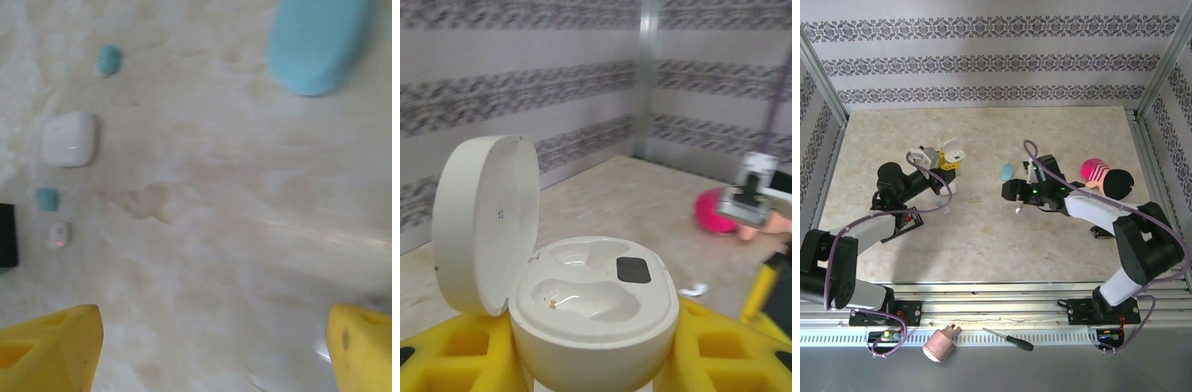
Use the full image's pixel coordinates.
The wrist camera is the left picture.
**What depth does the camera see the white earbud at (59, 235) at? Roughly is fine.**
11 inches

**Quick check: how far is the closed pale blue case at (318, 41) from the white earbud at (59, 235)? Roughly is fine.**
9 inches

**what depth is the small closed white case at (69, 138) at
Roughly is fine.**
10 inches

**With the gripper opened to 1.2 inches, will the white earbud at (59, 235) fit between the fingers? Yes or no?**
yes

